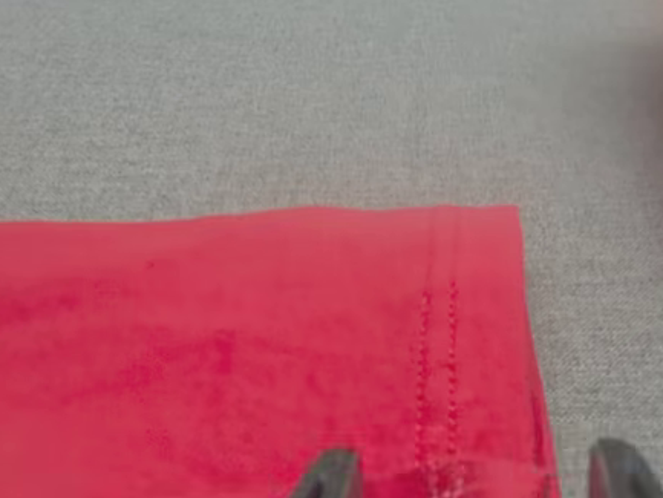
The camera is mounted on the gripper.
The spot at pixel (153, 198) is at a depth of 7.9 inches.
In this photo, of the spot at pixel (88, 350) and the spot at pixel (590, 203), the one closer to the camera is the spot at pixel (88, 350).
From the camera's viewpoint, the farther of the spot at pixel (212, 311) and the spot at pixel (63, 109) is the spot at pixel (63, 109).
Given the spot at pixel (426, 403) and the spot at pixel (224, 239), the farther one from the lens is the spot at pixel (224, 239).
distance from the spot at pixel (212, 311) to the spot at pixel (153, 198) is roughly 2.5 inches
